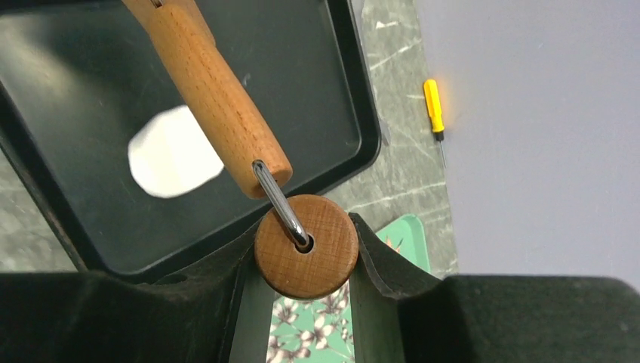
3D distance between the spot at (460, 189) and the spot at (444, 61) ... 215 mm
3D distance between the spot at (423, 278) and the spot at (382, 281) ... 10 mm
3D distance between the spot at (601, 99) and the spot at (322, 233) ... 423 mm
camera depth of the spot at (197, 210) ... 312 mm
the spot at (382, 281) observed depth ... 73 mm
